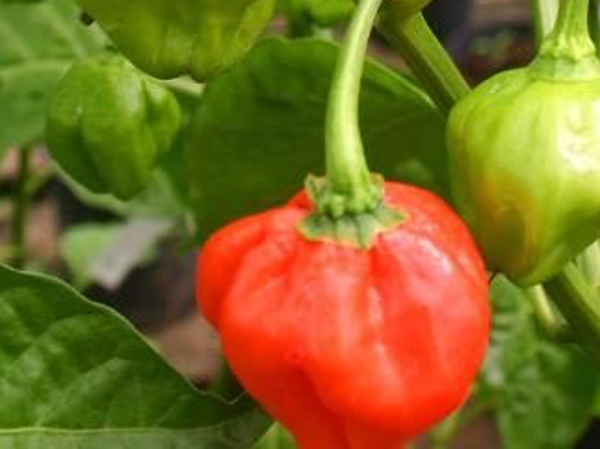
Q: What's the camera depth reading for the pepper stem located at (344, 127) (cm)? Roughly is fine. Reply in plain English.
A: Somewhere near 37 centimeters.
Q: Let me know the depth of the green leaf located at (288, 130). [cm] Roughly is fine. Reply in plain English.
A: Around 50 centimeters.
